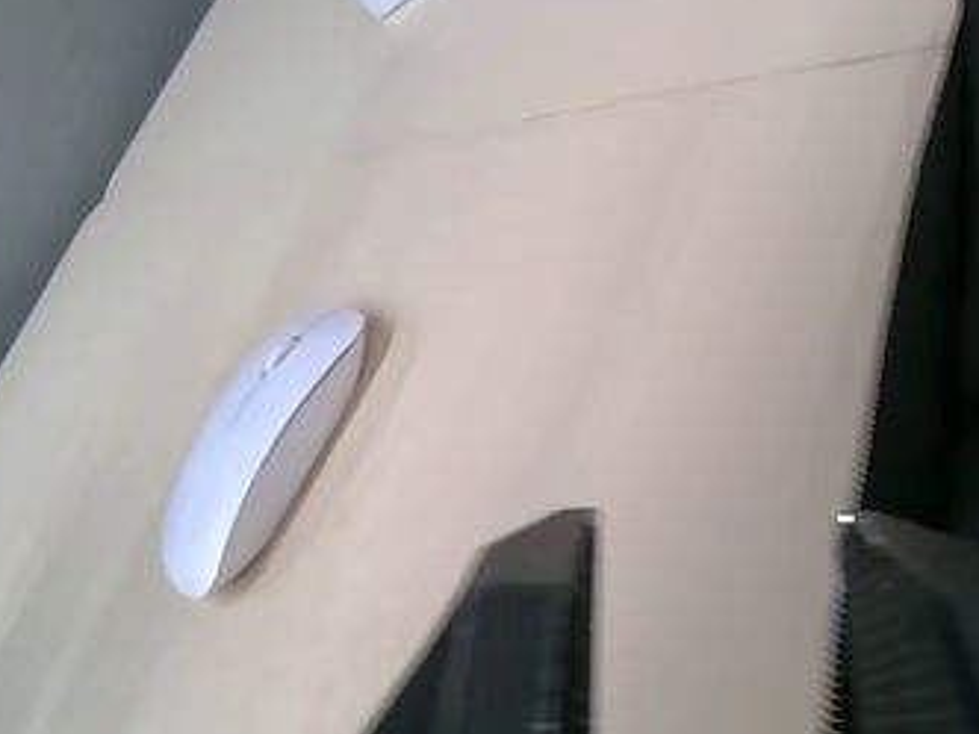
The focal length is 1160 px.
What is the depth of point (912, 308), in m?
0.21
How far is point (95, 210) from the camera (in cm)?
71.0
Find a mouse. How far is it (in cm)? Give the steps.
Pixel: (263, 452)
Opposite edges: (174, 586), (344, 306)
Size in the image = sqrt((344 - 174)**2 + (586 - 306)**2) = 328 px
Real size ~ 10.9 cm
Distance = focal length * real size / size in the image = 1160 * 10.9 / 328 = 38.5 cm
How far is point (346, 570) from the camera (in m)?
0.34
